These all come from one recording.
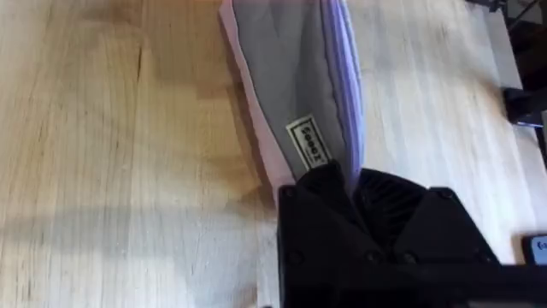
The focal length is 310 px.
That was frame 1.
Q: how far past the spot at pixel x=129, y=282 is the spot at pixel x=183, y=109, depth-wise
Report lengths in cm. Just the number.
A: 4.2
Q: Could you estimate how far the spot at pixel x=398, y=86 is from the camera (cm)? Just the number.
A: 33.4
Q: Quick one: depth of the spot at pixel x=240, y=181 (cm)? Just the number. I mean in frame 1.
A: 25.5
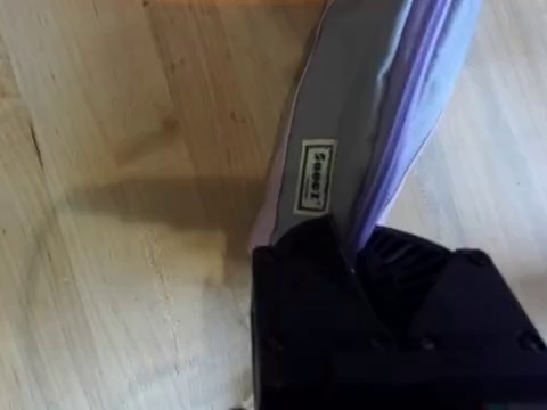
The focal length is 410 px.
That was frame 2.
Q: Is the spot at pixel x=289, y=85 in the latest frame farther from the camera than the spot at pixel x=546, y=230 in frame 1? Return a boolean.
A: False
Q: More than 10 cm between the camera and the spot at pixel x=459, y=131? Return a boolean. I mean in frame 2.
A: True
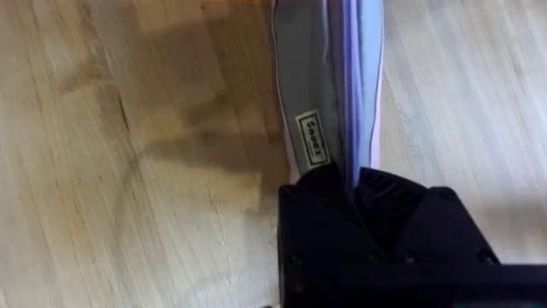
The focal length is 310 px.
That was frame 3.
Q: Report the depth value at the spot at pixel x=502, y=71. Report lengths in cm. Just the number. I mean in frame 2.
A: 29.3
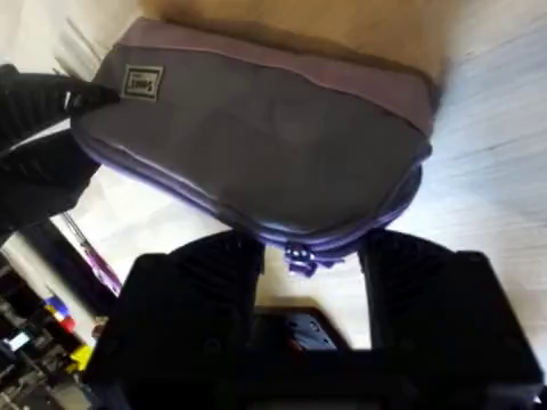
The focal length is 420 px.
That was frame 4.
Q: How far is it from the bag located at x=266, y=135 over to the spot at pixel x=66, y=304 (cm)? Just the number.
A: 158.5
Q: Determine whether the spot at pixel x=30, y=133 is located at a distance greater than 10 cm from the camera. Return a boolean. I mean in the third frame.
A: True
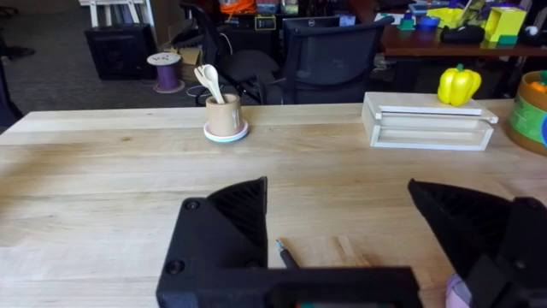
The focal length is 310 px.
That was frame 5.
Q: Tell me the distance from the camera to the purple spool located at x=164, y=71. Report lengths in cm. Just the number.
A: 250.8
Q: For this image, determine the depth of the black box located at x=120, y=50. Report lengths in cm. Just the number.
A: 284.4
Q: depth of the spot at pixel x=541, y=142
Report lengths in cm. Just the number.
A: 47.8
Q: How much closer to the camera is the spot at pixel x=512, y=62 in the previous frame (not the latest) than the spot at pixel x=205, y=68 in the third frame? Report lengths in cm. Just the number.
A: 10.0
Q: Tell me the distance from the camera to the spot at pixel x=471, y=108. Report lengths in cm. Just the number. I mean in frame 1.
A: 35.9
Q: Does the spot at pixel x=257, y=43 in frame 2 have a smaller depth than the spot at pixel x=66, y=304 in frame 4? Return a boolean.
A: True
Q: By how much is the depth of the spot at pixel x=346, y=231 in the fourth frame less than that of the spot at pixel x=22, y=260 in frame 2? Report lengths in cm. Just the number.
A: 7.7
